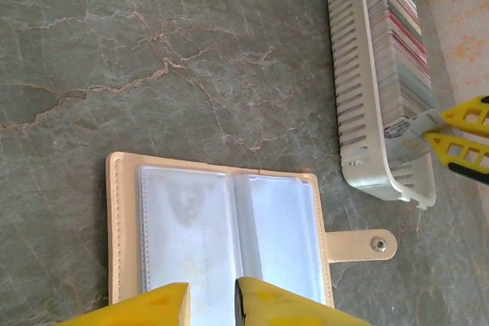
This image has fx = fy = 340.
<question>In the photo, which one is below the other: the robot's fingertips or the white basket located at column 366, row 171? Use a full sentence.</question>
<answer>The robot's fingertips appear below the white basket located at column 366, row 171 in the photo.</answer>
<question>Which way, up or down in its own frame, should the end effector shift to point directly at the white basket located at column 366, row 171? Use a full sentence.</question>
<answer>In the end effector's frame, the vertical direction toward the white basket located at column 366, row 171 is down.</answer>
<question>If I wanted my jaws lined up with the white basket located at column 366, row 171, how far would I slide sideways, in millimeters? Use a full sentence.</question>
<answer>Seen from the wrist camera, the white basket located at column 366, row 171 is offset from the fingertips by 120mm right.</answer>
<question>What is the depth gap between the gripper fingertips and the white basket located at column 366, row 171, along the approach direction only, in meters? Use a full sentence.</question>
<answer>Depth-wise, along the approach, the white basket located at column 366, row 171 lies in front of the fingers by 0.173m.</answer>
